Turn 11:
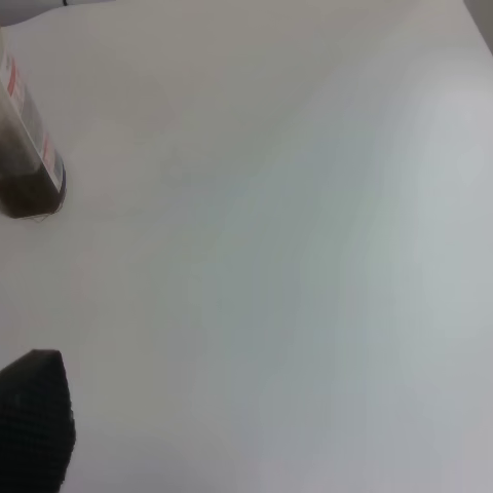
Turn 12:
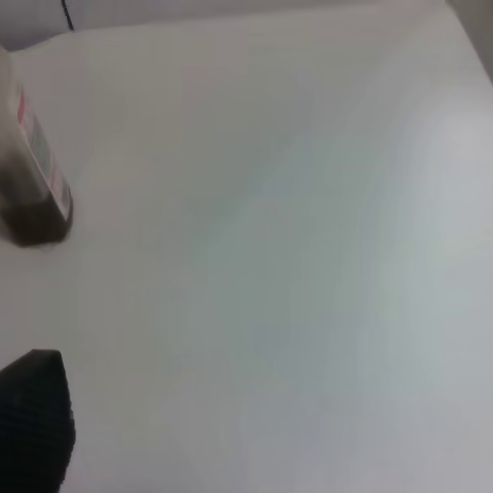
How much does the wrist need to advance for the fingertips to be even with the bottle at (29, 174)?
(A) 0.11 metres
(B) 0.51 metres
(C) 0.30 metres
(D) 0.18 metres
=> C
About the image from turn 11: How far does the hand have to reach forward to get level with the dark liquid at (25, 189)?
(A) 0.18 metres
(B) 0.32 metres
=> B
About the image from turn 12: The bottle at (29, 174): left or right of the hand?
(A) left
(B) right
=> A
